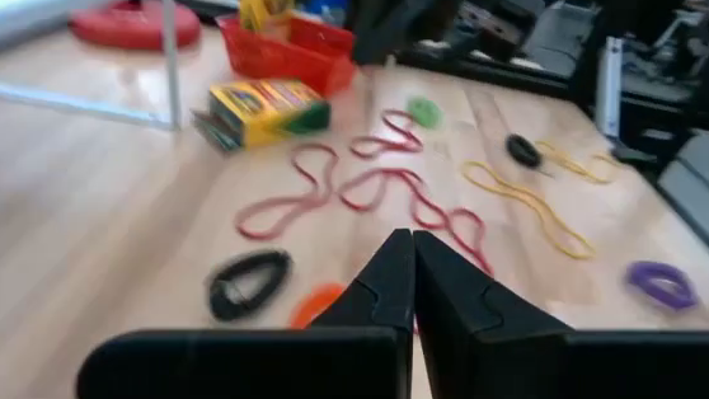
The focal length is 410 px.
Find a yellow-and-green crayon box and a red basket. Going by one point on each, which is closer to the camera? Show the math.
Yellow-and-green crayon box: pixel (272, 111), depth ≈ 38.2 cm
Red basket: pixel (309, 60), depth ≈ 44.3 cm
Comparison: 38.2 < 44.3
Answer: yellow-and-green crayon box
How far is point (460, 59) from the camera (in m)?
0.643
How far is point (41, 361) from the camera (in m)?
0.191
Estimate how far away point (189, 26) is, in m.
0.534
